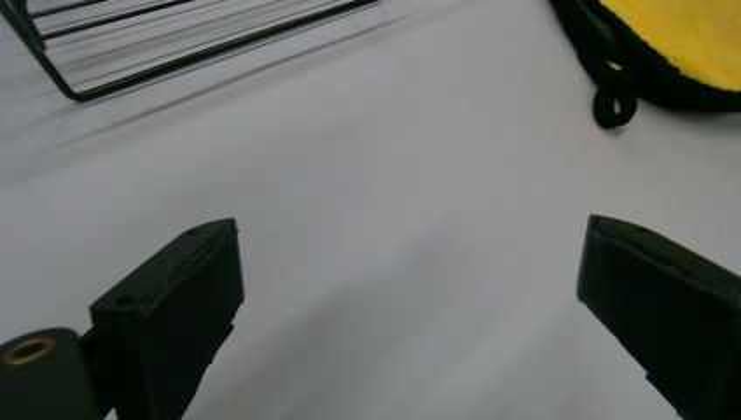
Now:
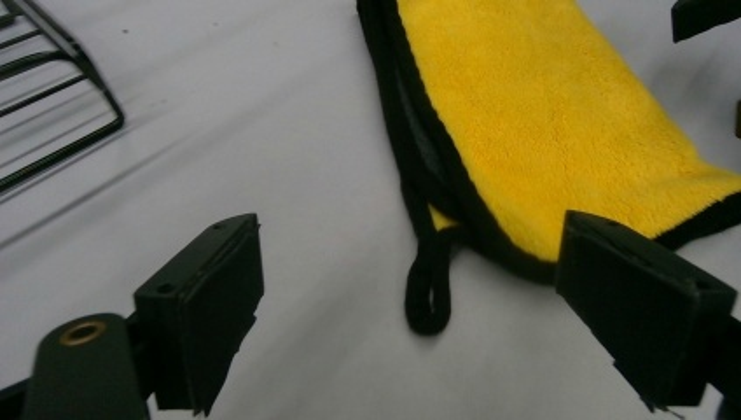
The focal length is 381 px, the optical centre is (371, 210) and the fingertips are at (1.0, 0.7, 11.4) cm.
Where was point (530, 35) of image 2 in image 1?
out of view
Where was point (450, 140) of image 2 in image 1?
[622, 21]
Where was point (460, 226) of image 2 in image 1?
[642, 69]
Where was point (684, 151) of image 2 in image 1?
out of view
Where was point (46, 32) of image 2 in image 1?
out of view
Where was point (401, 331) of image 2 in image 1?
[587, 125]
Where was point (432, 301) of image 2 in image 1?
[616, 109]
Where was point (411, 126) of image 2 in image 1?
[587, 15]
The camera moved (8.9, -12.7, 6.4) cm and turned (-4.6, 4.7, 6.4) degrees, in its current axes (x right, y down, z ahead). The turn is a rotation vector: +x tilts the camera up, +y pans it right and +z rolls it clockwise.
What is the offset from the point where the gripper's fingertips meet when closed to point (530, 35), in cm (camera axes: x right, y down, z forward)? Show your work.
Same point in image 1: out of view, so can't triangulate
Estimated depth ≈ 23.5 cm
Right of the camera = (x - centre x) · depth / focal length = (530 - 371) · 23.5 / 381 = 9.8 cm
Down from the camera = (y - centre y) · depth / focal length = (35 - 210) · 23.5 / 381 = -10.8 cm
From the fingertips = (right, down, depth) - fingertips = (9.8, -10.8, 23.5) - (1.0, 0.7, 11.4) = (8.8, -11.5, 12.1) cm
Between the fingers? no
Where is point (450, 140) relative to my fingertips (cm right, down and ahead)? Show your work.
Same point in image 1: (622, 21)
Lens distortion: small
With the camera's turn undone = (622, 21) rotated by (4.6, -4.7, -6.4) degrees = (566, -34)
Parallax in y = -34 - 140 = -174 px
Pixels from centre = -34 - 210 = -244 px
Depth = (focal length · move down - pixels from centre · move ahead) / parallax = (381 · (-12.7) - (-244) · 6.4) / (-174) = (-4838.7 - (-1561.6)) / (-174) = -3277.1 / (-174) = 18.8 cm
Right of the camera = (x - centre x) · depth / focal length = (450 - 371) · 18.8 / 381 = 3.9 cm
Down from the camera = (y - centre y) · depth / focal length = (140 - 210) · 18.8 / 381 = -3.5 cm
From the fingertips = (right, down, depth) - fingertips = (3.9, -3.5, 18.8) - (1.0, 0.7, 11.4) = (2.9, -4.2, 7.4) cm
Between the fingers? no
